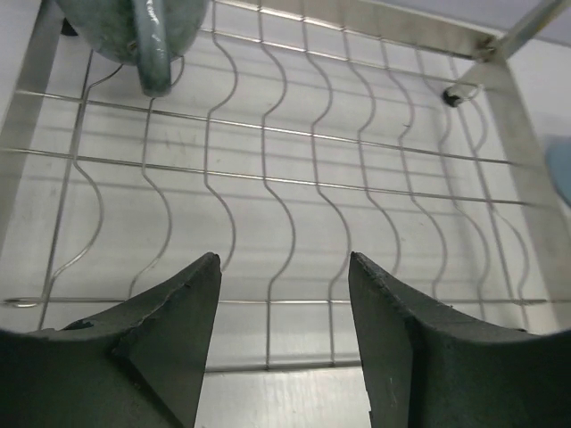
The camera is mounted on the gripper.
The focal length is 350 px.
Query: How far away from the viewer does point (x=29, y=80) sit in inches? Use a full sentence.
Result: Point (x=29, y=80) sits 9.1 inches from the camera.
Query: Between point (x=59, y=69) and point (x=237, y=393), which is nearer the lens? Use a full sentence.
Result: Checking point (x=237, y=393) against point (x=59, y=69), the one with less depth is point (x=237, y=393).
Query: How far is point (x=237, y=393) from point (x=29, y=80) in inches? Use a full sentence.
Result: In the real scene, point (x=237, y=393) and point (x=29, y=80) are separated by 9.8 inches, point to point.
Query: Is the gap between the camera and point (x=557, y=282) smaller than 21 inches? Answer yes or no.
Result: yes
